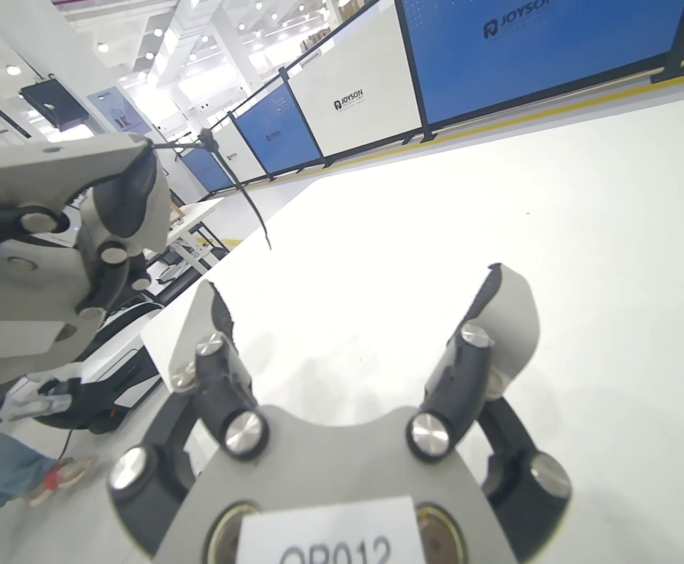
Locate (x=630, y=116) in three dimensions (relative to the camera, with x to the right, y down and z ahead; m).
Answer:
(0.371, -0.199, 0.315)

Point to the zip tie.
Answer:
[206,140]

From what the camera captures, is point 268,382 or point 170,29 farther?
point 170,29

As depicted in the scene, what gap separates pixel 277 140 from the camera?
338.7cm

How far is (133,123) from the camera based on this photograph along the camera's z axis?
4142 millimetres

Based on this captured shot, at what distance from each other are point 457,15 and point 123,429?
131.73 inches

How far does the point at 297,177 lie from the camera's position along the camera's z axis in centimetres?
335.0

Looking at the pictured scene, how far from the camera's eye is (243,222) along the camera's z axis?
2.905 m

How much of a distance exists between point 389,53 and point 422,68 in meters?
0.315

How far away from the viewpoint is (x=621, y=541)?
4.11 inches

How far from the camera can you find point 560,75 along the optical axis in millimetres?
1652

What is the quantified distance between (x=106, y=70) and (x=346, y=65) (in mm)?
4391

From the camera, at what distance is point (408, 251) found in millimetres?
314

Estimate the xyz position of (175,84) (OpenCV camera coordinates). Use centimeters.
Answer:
(-354.4, -378.5, 489.0)

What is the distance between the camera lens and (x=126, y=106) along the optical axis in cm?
406.1

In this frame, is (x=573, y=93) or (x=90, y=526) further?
(x=573, y=93)

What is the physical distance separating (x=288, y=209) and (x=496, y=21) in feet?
6.969

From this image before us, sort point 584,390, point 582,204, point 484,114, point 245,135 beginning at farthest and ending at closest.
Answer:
point 245,135
point 484,114
point 582,204
point 584,390
